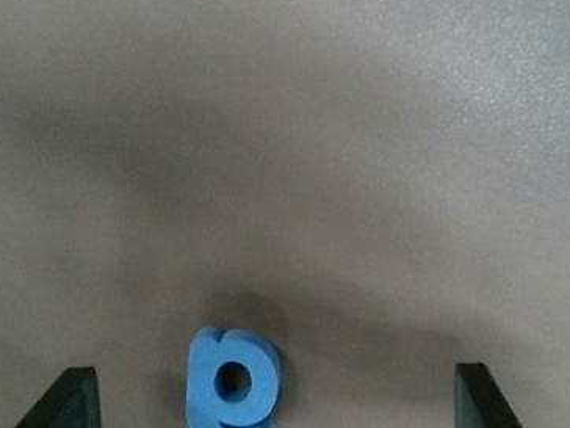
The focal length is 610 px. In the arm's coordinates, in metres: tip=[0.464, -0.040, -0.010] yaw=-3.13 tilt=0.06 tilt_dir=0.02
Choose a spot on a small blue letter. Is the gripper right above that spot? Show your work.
Small blue letter: at (230, 392)
Spot straight below the gripper: (278, 375)
Gap right in the picture ~ -0.012 m
Gap up in the picture ~ -0.003 m
Picture right, in the arm's axes = (cos(yaw), sin(yaw)) = (cos(-3.13), sin(-3.13)) = (-1.000, -0.012)
Picture up, in the arm's axes = (-sin(yaw), cos(yaw)) = (0.012, -1.000)
Move = gap right * picture right + gap up * picture up = -0.012 * (-1.000, -0.012) + (-0.003) * (0.012, -1.000) = (0.012, 0.003) m
Goal = tip + move = (0.464, -0.040) + (0.012, 0.003) = (0.476, -0.037) m
Length of the move = sqrt(0.012**2 + 0.003**2) = 0.012 m
Lined up (within 0.02 m)? 0.012 < 0.02, so yes
